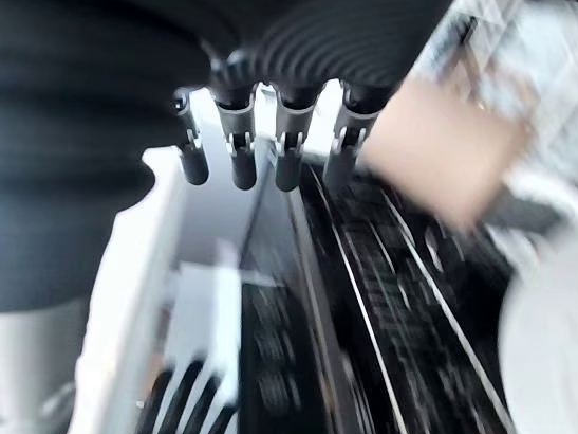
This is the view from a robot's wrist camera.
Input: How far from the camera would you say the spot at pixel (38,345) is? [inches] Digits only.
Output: 3.8
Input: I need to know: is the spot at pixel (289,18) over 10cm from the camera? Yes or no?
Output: no
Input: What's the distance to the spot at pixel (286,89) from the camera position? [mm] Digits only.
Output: 117
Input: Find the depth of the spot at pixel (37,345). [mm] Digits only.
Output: 97
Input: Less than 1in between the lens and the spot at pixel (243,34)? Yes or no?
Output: no
